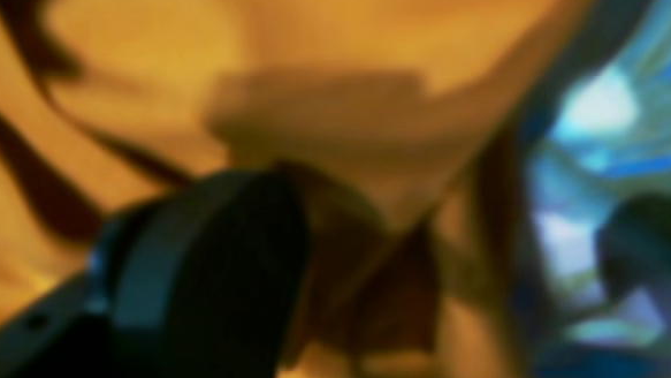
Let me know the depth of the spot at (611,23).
0.117 metres
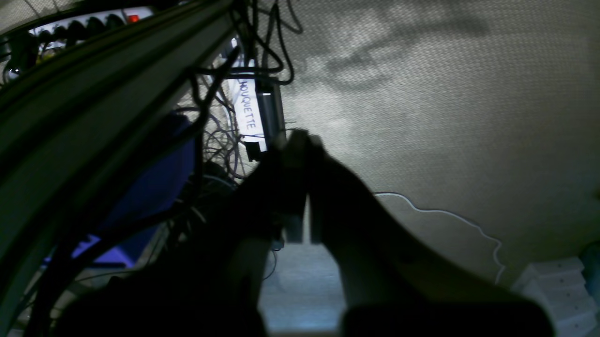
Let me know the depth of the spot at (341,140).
0.780 metres
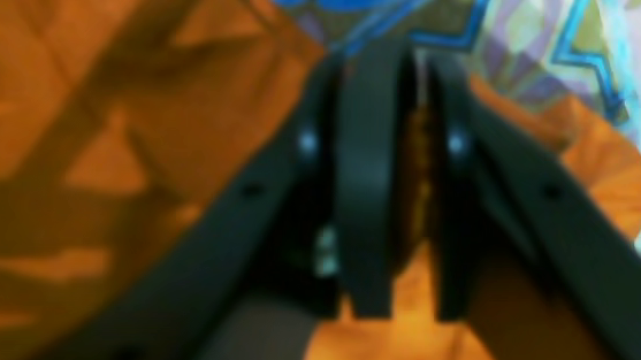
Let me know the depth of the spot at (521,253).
0.075 metres
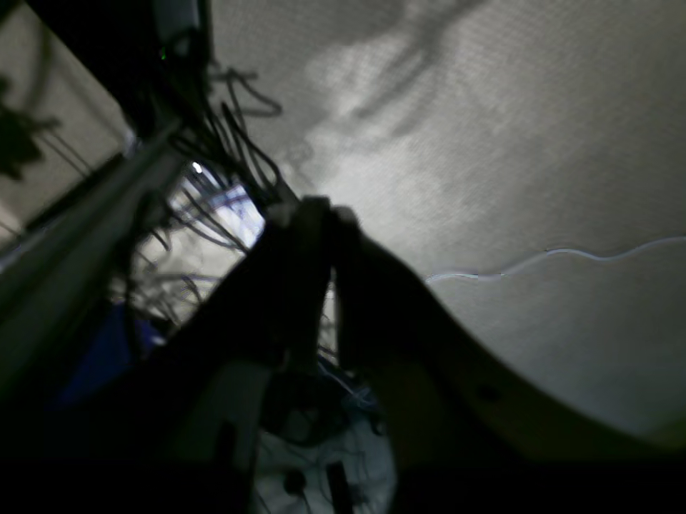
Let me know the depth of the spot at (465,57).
0.623 metres
